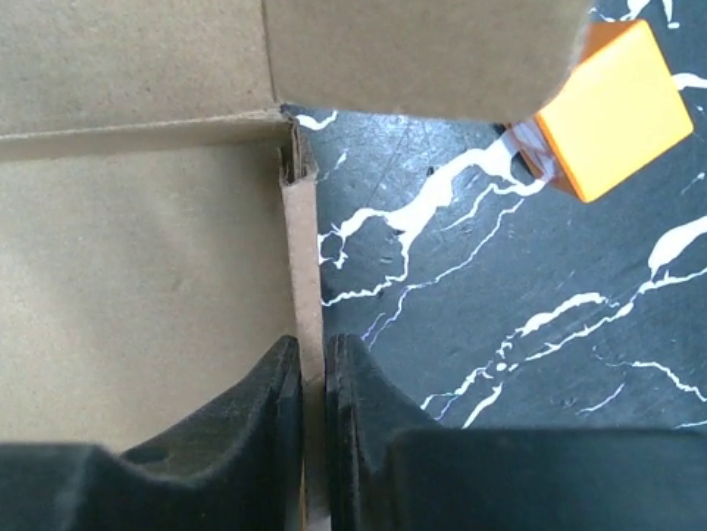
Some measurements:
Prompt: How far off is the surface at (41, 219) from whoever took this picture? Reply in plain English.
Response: Looks like 0.142 meters.

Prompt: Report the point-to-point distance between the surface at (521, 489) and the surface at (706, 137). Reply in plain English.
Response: The distance is about 0.161 meters.

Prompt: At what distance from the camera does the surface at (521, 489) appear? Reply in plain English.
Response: Depth: 0.033 meters.

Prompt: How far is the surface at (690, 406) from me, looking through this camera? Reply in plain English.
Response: 0.192 meters, roughly.

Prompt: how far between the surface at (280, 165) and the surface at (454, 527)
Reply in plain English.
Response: 0.120 meters

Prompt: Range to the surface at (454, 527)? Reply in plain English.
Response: That's 0.032 meters.

